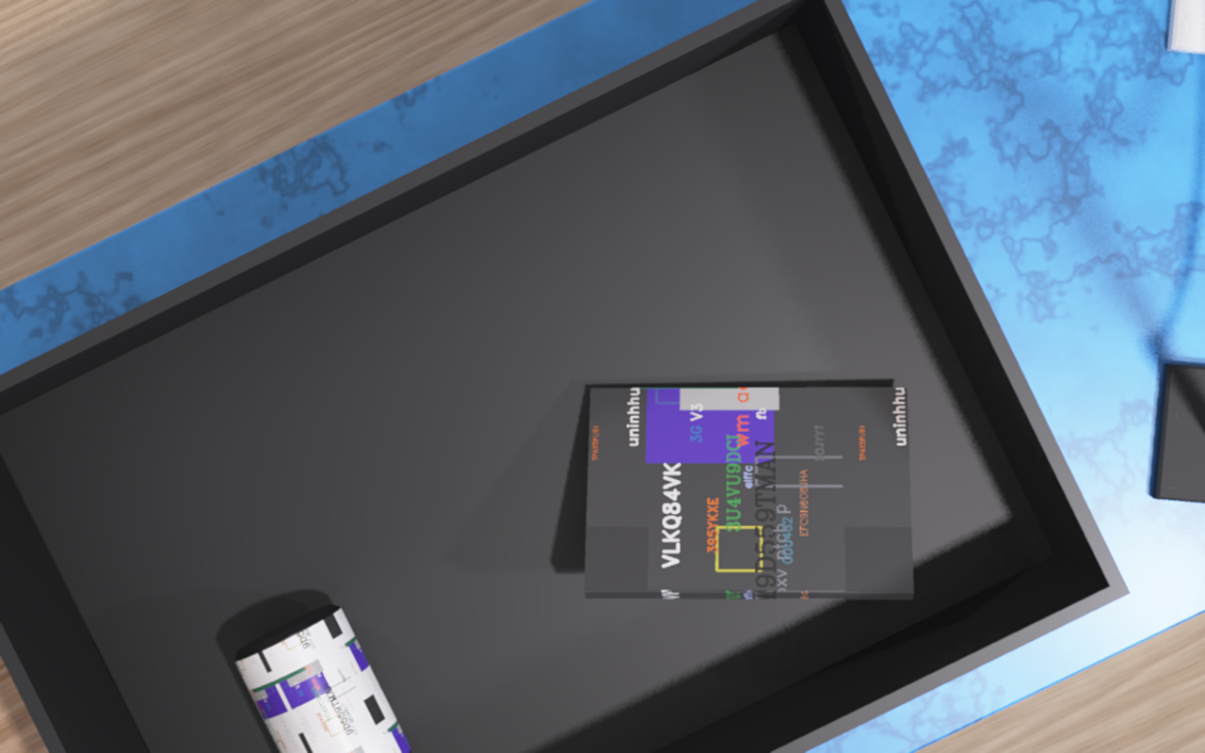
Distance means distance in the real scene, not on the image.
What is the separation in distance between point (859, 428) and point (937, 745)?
2.721ft

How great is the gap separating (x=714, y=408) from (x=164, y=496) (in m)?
0.360

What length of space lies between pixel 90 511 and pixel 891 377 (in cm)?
52.5

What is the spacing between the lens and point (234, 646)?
1.508 metres

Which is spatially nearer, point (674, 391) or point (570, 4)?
point (674, 391)

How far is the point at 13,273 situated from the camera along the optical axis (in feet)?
7.234

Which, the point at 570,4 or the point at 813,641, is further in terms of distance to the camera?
the point at 570,4

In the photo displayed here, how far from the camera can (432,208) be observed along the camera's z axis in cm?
150.0

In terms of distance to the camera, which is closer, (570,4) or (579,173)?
(579,173)

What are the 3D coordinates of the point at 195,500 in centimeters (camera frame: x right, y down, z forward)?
(-26.3, 8.0, 150.6)

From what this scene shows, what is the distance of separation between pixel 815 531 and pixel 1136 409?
236 mm

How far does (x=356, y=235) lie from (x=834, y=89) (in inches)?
12.40

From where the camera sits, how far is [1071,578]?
4.629 ft

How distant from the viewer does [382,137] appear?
4.926 feet

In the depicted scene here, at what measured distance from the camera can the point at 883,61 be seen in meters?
1.500

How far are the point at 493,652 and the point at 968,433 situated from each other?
0.338m

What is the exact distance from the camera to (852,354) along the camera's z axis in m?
1.502

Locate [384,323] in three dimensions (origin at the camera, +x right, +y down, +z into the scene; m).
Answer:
(-0.141, -0.034, 1.502)

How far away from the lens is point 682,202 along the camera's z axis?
149.9 centimetres

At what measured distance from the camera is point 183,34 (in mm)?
2198

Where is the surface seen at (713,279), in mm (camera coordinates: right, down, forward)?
(71, -63, 1501)
